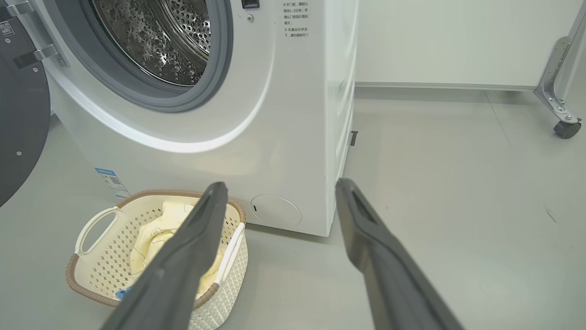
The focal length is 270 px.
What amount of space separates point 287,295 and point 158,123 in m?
0.399

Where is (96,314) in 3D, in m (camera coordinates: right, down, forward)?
(-0.376, 0.288, 0.517)

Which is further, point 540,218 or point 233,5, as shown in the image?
point 540,218

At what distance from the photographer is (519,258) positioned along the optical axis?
1.751 ft

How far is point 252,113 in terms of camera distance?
419 millimetres

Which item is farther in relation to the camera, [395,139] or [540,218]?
[395,139]

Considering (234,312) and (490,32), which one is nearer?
(234,312)

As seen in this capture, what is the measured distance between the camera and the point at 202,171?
1.767ft

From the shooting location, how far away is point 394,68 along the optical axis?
0.934 meters

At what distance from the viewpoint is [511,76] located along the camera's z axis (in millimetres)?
876

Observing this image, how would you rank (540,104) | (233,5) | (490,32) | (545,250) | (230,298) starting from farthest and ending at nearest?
(540,104) → (490,32) → (545,250) → (230,298) → (233,5)

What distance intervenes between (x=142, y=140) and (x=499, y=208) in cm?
77.2

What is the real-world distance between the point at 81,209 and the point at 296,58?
2.495ft

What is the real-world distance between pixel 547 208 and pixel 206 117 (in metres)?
0.741

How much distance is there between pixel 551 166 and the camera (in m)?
0.702

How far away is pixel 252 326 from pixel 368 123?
2.244 feet

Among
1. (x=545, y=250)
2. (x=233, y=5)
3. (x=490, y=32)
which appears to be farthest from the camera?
(x=490, y=32)

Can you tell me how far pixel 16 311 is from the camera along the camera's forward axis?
1.739ft

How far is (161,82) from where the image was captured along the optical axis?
48.3 cm

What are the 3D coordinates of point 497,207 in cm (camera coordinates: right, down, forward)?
(45.3, 9.4, 62.7)

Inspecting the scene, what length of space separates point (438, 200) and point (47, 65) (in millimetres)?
842

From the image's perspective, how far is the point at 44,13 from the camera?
0.400 metres

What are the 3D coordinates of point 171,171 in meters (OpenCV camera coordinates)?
(-0.254, 0.014, 0.569)
